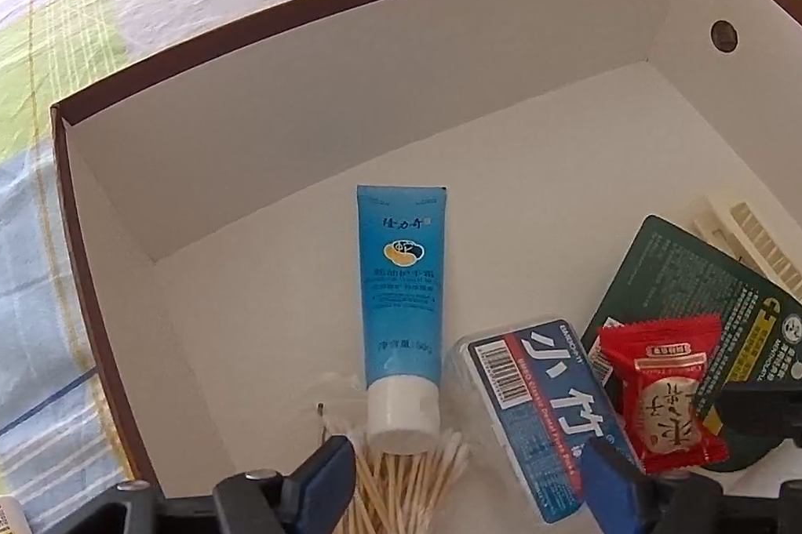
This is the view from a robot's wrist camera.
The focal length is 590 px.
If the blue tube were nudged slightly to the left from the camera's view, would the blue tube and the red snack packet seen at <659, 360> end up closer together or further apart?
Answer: further apart
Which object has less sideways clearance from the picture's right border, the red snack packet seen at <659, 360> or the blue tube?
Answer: the red snack packet
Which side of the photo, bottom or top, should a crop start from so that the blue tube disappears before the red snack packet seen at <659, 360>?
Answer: top
